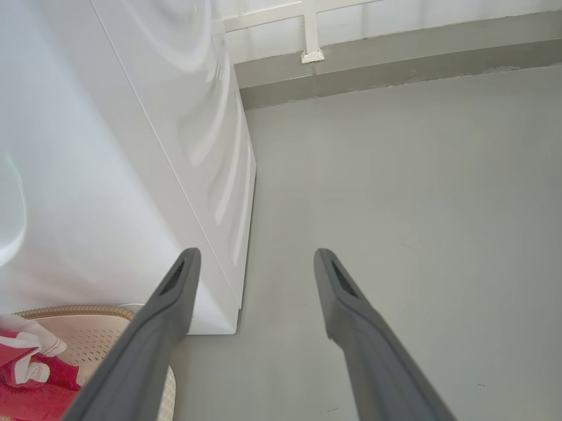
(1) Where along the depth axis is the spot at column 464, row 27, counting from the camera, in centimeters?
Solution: 107.9
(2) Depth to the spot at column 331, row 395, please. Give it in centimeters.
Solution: 38.1
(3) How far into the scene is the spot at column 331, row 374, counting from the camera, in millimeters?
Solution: 401
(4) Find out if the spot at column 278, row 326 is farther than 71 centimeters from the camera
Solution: no
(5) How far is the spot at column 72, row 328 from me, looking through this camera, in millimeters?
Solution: 372
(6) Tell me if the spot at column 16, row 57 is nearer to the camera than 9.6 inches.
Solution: yes
